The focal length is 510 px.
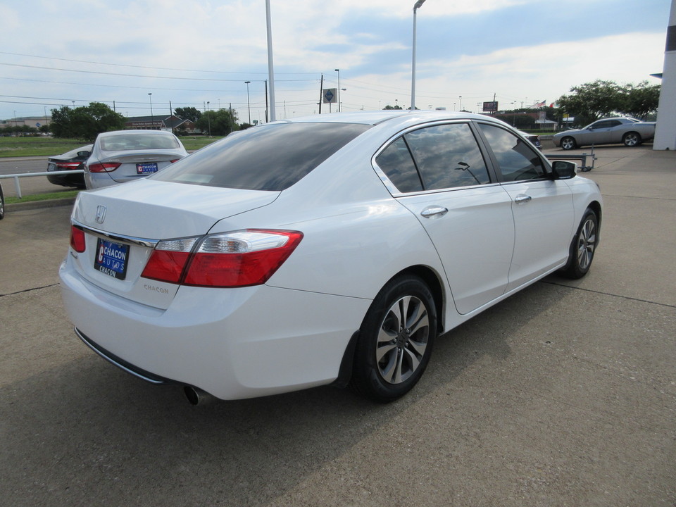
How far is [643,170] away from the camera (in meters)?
16.5

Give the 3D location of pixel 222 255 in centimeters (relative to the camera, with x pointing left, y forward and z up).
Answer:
(47, 212, -1)

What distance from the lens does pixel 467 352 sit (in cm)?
354

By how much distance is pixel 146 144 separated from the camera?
31.9 feet

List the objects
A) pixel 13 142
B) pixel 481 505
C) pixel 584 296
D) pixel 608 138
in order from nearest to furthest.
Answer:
pixel 481 505 < pixel 584 296 < pixel 608 138 < pixel 13 142

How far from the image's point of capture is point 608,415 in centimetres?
275

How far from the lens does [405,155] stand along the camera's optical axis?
10.00 ft

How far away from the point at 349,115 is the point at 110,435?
2.41m

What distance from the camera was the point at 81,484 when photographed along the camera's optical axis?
229 centimetres

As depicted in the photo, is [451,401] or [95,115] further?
[95,115]

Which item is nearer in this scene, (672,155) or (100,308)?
(100,308)

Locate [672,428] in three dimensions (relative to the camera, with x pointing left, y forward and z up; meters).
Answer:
(-1.71, 2.63, -0.89)

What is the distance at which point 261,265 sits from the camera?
84.4 inches

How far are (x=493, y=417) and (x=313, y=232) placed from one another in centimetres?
142

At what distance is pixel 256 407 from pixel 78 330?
3.48 ft

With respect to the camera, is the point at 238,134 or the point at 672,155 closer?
the point at 238,134

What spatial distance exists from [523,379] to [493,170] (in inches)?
57.2

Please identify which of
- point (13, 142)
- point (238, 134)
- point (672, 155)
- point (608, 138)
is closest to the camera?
point (238, 134)

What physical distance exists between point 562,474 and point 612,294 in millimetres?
2830

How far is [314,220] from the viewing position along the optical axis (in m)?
2.38

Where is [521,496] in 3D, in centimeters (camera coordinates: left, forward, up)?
(-77, 217, -102)

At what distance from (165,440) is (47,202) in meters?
9.43

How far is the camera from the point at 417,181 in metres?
3.04
